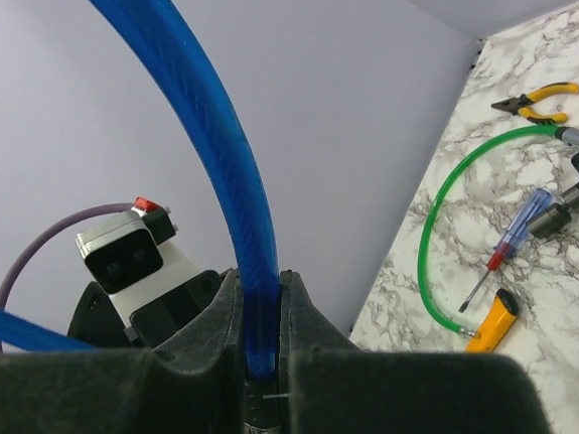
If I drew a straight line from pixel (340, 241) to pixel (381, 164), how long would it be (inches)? approx 7.2 in
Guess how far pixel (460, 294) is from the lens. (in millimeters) It's roughly 583 mm from the lens.
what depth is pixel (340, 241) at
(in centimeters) I'd estimate 85.3 cm.
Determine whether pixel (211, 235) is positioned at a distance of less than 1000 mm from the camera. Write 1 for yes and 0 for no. 1
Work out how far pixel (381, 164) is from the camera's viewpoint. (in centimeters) Depth: 83.5 cm.
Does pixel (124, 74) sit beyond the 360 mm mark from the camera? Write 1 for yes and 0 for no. 1
